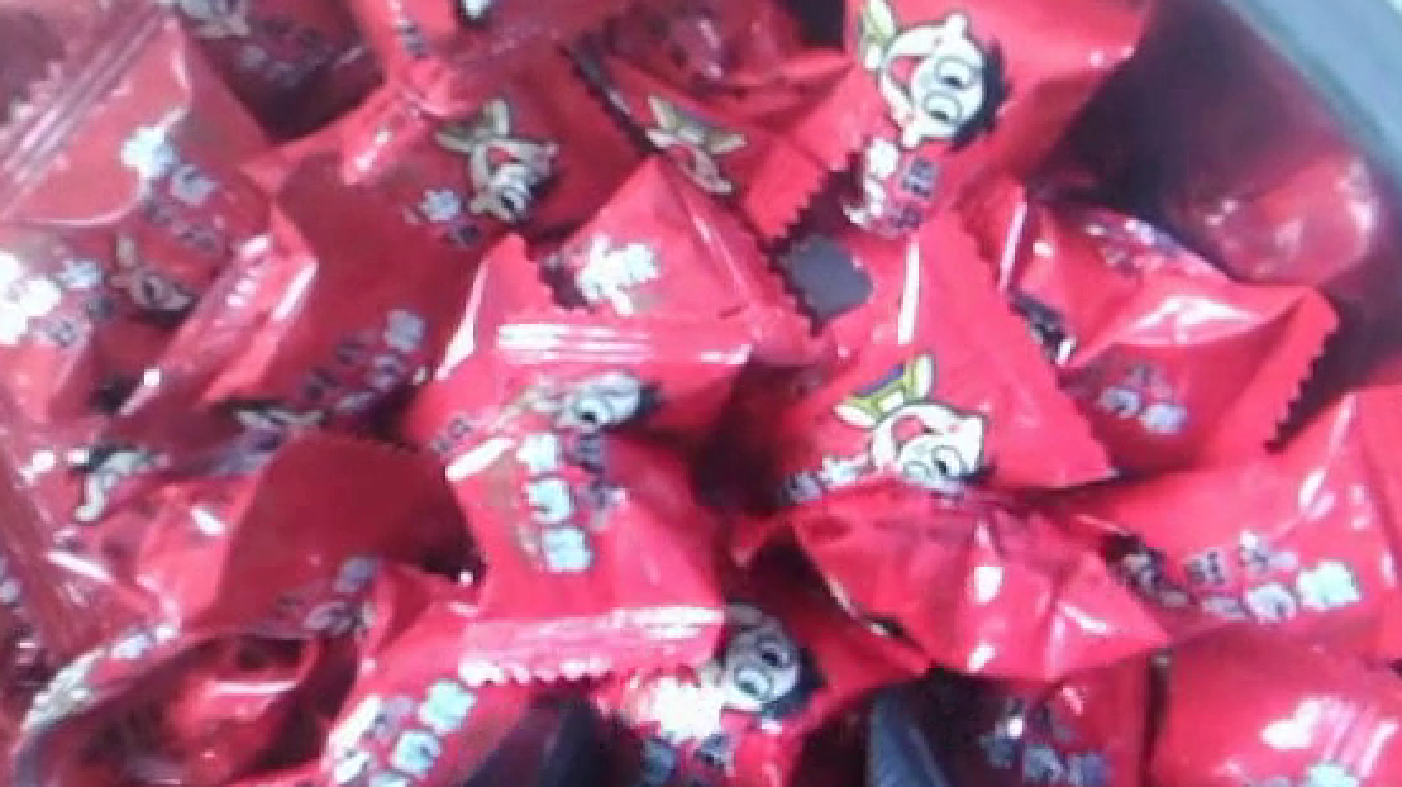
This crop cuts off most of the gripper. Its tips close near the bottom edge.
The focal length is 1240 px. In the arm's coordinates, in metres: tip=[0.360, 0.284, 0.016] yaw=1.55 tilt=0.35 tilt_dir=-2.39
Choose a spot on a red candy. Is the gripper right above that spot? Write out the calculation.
Red candy: at (1183, 360)
Spot straight below the gripper: (730, 785)
Offset right in the picture ≈ 0.041 m
Offset up in the picture ≈ 0.041 m
Picture right, in the arm's axes = (cos(yaw), sin(yaw)) = (cos(1.55), sin(1.55)) = (0.021, 1.000)
Picture up, in the arm's axes = (-sin(yaw), cos(yaw)) = (-1.000, 0.021)
Move = offset right · picture right + offset up · picture up = 0.041 · (0.021, 1.000) + 0.041 · (-1.000, 0.021) = (-0.040, 0.042) m
New position = tip + move = (0.360, 0.284) + (-0.040, 0.042) = (0.320, 0.326) m
Distance to move = √((-0.040)² + 0.042²) = 0.058 m
Lined up (within 0.02 m)? 0.058 ≥ 0.02, so no
